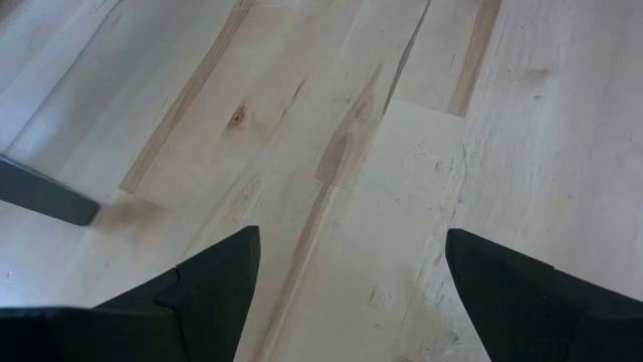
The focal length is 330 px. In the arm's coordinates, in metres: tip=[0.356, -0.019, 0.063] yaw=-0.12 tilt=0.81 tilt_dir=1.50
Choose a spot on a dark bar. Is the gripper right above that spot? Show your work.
Dark bar: pixel (45, 191)
Where the gripper would land: (351, 272)
Offset right in the picture ≈ -0.146 m
Offset up in the picture ≈ 0.035 m
Picture right, in the arm's axes = (cos(yaw), sin(yaw)) = (cos(-0.12), sin(-0.12)) = (0.993, -0.120)
Picture up, in the arm's axes = (-sin(yaw), cos(yaw)) = (0.120, 0.993)
Move = offset right × picture right + offset up × picture up = -0.146 × (0.993, -0.120) + 0.035 × (0.120, 0.993) = (-0.141, 0.052) m
New position = tip + move = (0.356, -0.019) + (-0.141, 0.052) = (0.215, 0.033) m
Distance to move = √((-0.141)² + 0.052²) = 0.150 m
Lined up (within 0.02 m)? 0.150 ≥ 0.02, so no
